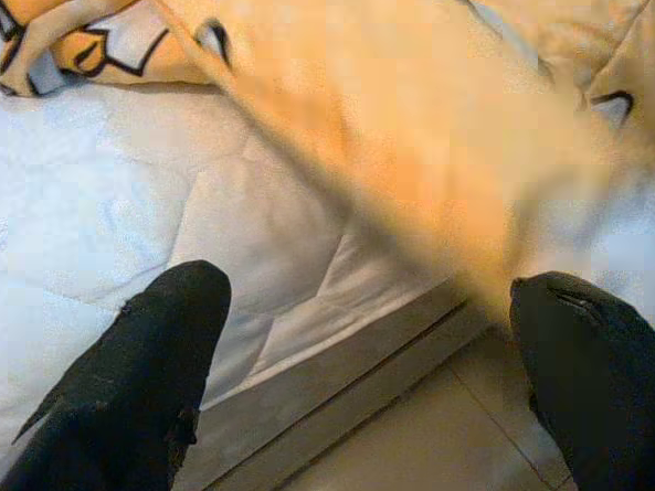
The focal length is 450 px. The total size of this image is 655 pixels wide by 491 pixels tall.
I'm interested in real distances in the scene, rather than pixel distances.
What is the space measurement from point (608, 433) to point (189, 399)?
6.7 centimetres

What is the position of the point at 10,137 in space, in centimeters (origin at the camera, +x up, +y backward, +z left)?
(8.8, -36.8, 25.8)

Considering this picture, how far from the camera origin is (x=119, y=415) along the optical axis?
5.9cm

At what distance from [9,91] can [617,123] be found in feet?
1.781

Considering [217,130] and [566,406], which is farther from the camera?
[217,130]

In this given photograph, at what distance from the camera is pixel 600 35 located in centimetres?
37.4

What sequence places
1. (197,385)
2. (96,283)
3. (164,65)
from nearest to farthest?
(197,385) → (96,283) → (164,65)

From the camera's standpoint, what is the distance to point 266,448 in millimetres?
534

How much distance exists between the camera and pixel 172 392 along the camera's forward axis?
0.234 feet

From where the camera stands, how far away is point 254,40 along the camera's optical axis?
255 millimetres

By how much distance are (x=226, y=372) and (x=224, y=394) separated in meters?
0.026

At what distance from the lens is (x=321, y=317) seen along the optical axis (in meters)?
0.365

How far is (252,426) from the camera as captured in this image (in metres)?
0.445

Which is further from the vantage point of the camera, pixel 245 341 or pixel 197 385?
pixel 245 341

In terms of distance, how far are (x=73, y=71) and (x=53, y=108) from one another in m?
0.035

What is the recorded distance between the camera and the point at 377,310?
0.385 metres

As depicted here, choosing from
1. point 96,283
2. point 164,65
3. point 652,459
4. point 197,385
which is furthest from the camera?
point 164,65

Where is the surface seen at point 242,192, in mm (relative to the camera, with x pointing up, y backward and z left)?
(38, -323, 60)

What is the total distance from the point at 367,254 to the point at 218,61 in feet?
0.578

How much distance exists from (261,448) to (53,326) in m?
0.310

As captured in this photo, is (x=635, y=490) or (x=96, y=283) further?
(x=96, y=283)

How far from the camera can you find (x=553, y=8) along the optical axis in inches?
14.58

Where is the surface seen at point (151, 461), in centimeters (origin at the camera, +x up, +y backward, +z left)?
(-3.2, -6.6, 2.6)
